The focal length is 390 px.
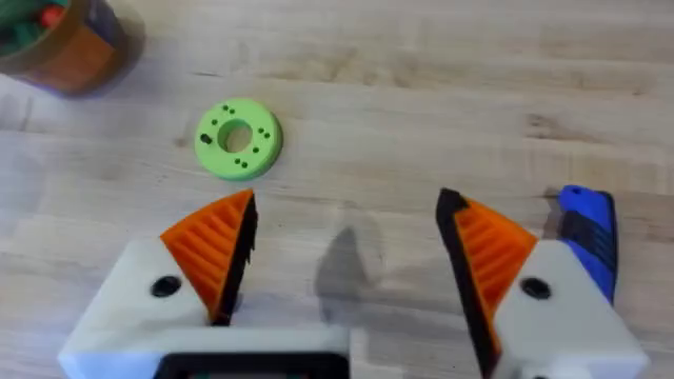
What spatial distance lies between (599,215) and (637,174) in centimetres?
8.1

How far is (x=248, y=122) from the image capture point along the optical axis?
400mm

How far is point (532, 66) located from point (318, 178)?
0.252m

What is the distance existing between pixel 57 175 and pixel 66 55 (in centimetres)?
13.6

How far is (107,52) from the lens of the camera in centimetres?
42.6

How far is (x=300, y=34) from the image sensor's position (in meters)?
0.441

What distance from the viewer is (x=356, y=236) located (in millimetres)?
381

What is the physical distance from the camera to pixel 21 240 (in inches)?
16.47

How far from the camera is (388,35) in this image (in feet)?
1.406

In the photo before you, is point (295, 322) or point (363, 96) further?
point (363, 96)

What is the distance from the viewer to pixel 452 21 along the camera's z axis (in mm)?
424

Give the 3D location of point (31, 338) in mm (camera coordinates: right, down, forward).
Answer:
(-317, 158, 392)

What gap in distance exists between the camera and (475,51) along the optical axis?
413 millimetres

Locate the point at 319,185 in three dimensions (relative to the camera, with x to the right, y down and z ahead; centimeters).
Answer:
(-2.3, 0.2, 39.6)

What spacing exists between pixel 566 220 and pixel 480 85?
0.158m

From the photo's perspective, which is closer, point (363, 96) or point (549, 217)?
point (549, 217)

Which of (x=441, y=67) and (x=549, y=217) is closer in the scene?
(x=549, y=217)

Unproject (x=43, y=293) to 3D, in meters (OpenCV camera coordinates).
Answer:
(-0.312, 0.114, 0.402)

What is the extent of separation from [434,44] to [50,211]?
45.9 cm

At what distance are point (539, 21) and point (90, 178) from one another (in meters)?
0.520

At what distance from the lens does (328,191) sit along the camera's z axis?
39.4cm
